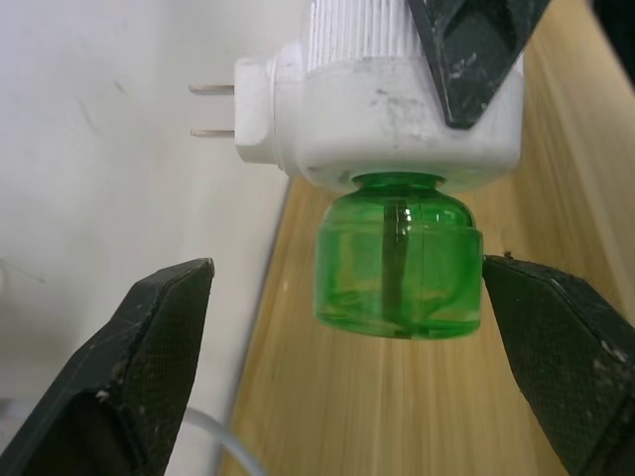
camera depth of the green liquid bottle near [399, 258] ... 8.3 cm
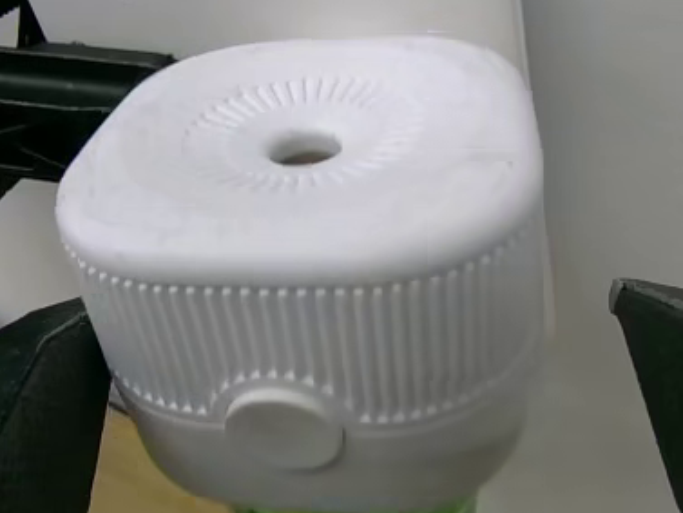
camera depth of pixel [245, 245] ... 6.9 cm
